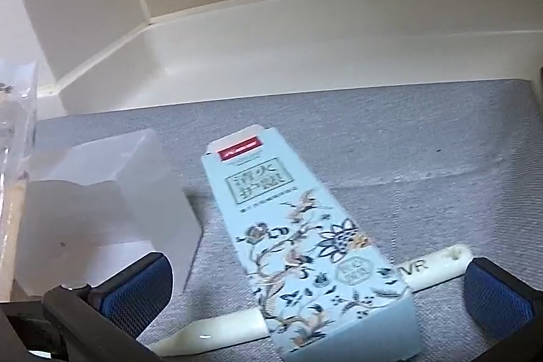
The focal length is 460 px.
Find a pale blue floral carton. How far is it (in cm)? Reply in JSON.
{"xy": [339, 312], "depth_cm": 11.1}
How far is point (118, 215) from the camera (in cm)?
17.2
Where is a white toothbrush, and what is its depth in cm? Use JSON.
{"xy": [427, 271], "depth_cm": 15.2}
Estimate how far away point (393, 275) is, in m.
0.12
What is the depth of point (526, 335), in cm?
7.1
